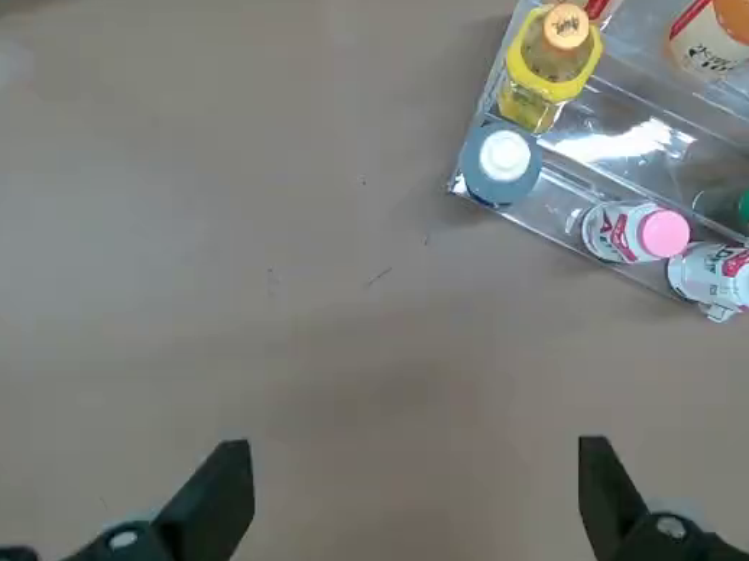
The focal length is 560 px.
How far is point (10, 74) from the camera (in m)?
0.674
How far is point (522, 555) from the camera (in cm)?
67.8
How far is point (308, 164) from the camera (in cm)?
66.6
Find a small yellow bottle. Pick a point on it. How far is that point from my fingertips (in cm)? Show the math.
Where the fingertips would meet: pixel (420, 441), depth ≈ 15.6 cm
Small yellow bottle: pixel (554, 54), depth ≈ 35.7 cm
Forward = object depth - fingertip depth = 35.7 - 15.6 = 20.1 cm
Right of the fingertips ≈ 7.4 cm
Down from the fingertips ≈ -17.7 cm
Total distance = √(forward² + right² + down²) = √(20.1² + 7.4² + (-17.7)²) = 27.8 cm
